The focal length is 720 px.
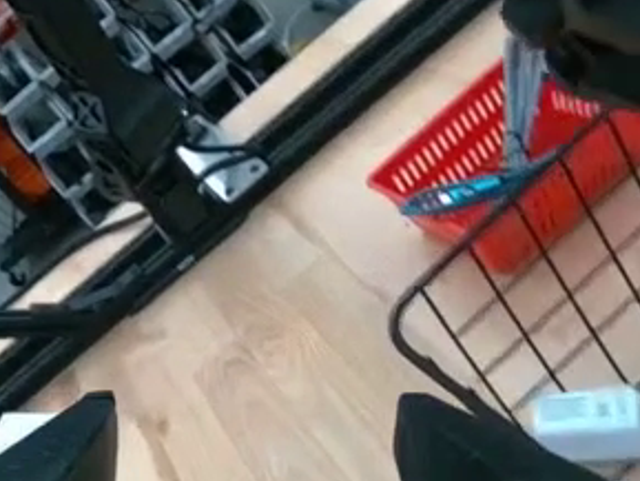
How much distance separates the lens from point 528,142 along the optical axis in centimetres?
49.6

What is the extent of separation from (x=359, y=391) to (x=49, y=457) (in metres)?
0.399

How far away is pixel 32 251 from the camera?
265.9cm

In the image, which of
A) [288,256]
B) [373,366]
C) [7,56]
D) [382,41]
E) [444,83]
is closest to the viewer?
[373,366]

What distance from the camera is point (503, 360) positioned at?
0.432m

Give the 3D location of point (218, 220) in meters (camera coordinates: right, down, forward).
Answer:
(-0.094, -0.018, 0.651)

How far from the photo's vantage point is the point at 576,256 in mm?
461

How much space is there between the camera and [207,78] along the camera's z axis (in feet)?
7.427

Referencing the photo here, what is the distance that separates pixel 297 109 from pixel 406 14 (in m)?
0.137

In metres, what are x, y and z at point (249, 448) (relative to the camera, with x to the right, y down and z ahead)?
(-0.048, 0.139, 0.471)

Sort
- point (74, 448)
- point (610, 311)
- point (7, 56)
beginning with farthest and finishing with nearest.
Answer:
point (7, 56)
point (610, 311)
point (74, 448)

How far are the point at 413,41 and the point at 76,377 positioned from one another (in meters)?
0.432

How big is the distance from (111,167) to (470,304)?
0.306m

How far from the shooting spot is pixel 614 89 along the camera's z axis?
27.6cm

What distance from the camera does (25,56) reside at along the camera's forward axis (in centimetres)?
209.4

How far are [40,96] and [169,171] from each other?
167.6 cm

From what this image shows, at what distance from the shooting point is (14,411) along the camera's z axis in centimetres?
62.4

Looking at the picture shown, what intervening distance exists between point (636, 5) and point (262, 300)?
398 mm

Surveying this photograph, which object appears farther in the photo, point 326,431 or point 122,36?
point 122,36

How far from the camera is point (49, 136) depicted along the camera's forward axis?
2096 mm

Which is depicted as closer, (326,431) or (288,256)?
(326,431)

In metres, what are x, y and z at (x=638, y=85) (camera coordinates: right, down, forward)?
(0.105, -0.051, 0.271)

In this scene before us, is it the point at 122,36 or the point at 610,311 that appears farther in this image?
the point at 122,36
